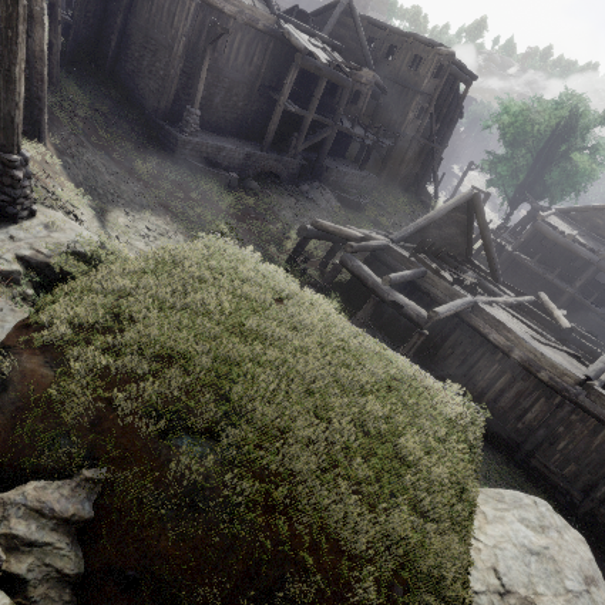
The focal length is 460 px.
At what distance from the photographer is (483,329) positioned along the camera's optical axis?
1690cm

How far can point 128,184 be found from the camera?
18.8 metres

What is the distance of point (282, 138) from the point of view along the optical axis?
1163 inches

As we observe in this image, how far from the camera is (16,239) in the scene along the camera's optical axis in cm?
930

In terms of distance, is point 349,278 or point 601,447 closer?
point 601,447

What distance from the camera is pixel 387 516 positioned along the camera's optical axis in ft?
22.4

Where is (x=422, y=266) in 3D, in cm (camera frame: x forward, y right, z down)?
(1879, 479, -132)

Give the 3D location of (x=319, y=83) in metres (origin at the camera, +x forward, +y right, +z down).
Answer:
(26.31, 0.88, -11.63)

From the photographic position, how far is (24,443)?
5925mm

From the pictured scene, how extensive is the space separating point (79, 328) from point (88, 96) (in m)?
16.8

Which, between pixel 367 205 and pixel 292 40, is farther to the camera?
pixel 367 205

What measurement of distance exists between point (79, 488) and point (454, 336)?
49.0 feet

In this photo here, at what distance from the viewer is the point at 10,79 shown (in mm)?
8802

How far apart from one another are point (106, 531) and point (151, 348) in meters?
2.80

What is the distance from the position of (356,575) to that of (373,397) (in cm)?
320

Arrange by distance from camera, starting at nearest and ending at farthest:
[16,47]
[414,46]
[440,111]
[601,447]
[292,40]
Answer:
[16,47] → [601,447] → [292,40] → [414,46] → [440,111]

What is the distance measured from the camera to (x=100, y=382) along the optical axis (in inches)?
260

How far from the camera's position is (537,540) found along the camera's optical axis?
10744 mm

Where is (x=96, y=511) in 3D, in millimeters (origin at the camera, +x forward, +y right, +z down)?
(5591, -2699, 2741)

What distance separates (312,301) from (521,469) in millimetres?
10574

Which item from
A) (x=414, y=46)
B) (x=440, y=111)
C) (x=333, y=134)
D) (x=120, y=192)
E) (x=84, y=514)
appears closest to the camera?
(x=84, y=514)

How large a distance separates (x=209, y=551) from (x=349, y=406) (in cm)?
347

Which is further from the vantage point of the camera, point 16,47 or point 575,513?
point 575,513
